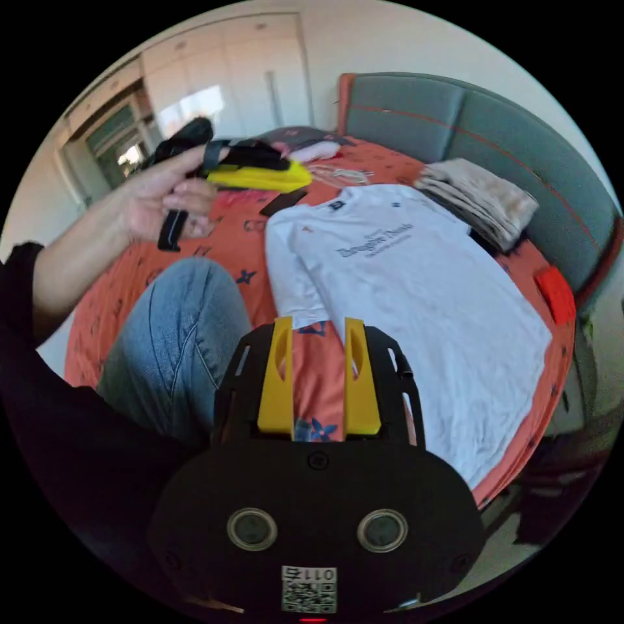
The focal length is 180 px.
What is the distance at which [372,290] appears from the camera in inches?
12.41

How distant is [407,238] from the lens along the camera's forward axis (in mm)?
382

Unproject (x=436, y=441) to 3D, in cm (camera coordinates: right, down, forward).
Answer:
(18.0, 18.0, 19.7)

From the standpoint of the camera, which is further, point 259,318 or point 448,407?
point 259,318

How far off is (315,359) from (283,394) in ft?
0.688

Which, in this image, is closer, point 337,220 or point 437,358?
point 437,358

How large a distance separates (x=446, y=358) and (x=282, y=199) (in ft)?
1.983

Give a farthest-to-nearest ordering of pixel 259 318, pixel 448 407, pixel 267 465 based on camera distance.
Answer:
pixel 259 318 → pixel 448 407 → pixel 267 465

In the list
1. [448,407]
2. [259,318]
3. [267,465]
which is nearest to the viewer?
[267,465]

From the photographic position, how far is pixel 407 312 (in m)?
0.293

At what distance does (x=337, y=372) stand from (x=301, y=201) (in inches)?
19.87

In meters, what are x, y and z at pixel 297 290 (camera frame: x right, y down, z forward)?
(-0.028, -0.049, 0.317)

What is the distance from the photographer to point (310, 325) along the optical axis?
0.300 m

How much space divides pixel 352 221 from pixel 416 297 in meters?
0.250

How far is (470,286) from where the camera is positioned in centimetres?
31.0

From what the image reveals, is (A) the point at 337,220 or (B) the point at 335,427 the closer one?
(B) the point at 335,427

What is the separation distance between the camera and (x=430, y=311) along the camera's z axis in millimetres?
292

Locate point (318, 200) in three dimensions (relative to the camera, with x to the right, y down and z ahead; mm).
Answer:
(16, -359, 495)

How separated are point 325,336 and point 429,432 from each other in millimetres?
222

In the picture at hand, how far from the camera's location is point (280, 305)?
0.979 feet

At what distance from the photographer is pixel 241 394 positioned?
0.069 m

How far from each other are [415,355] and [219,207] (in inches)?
28.44

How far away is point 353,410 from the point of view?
0.211 feet
